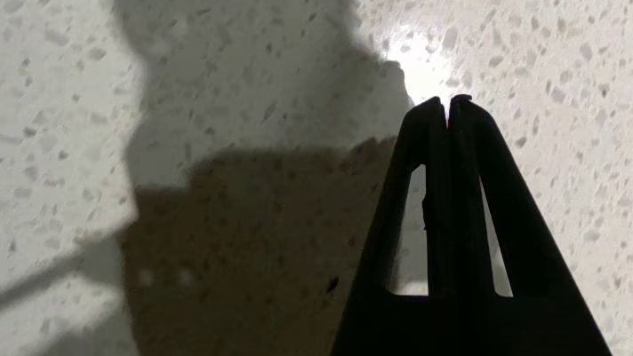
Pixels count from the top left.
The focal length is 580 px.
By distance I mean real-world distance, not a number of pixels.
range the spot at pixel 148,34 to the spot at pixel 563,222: 14.9cm
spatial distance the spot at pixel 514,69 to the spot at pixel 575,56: 2.2cm
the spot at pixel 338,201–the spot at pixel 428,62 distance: 5.4cm
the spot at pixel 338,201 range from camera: 19.3cm
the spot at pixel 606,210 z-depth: 19.1cm
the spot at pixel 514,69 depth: 18.2cm
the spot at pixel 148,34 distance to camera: 18.3cm
